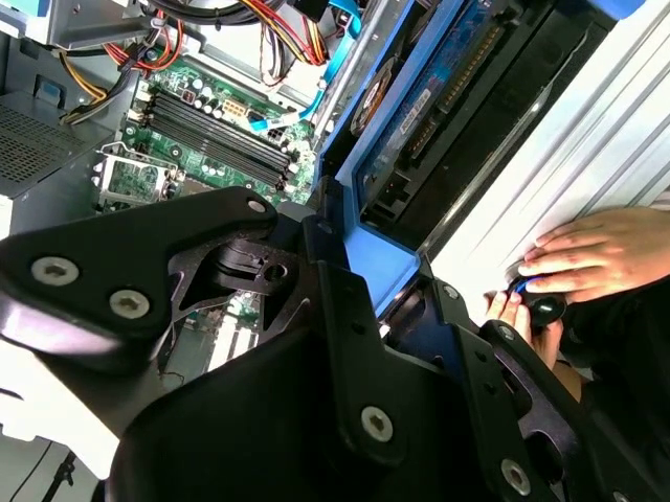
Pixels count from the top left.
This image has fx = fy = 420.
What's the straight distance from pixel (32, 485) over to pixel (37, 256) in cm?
164.6 cm
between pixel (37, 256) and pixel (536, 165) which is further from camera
Pixel (536, 165)
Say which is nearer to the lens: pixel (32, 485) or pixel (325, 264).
Pixel (325, 264)
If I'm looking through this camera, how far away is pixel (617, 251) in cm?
41.8 cm
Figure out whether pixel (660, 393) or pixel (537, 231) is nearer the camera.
Pixel (537, 231)
